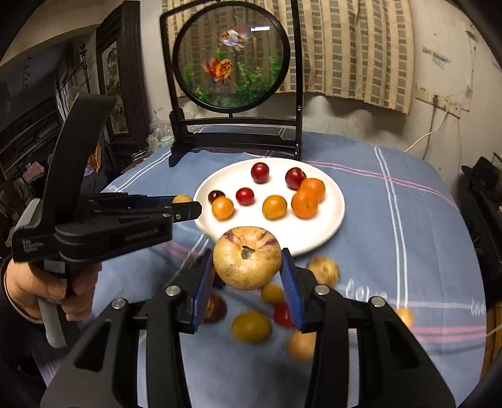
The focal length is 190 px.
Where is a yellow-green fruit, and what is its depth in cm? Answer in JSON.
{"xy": [251, 326], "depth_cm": 16.5}
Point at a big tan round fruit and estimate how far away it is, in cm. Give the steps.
Position in the image: (246, 254)
Endpoints: (212, 258), (281, 258)
Size in pixels = 281 - 212 = 69 px
Physical size ≈ 3.9 cm
Depth = focal length × physical size / size in pixels = 190 × 3.9 / 69 = 10.7 cm
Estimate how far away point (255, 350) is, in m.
0.167
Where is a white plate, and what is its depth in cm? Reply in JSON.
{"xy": [300, 235], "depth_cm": 28.0}
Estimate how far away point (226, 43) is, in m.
0.321
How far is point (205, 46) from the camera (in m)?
0.335
